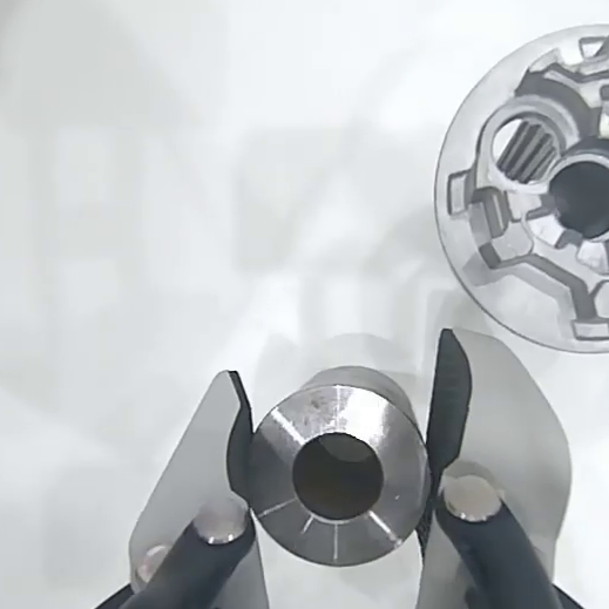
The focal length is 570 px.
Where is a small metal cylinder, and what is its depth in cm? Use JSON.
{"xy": [339, 480], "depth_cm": 10.5}
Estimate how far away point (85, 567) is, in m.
0.176
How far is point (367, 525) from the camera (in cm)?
10.6
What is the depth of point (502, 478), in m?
0.091
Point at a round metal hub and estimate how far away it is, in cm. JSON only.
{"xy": [596, 188], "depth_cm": 9.8}
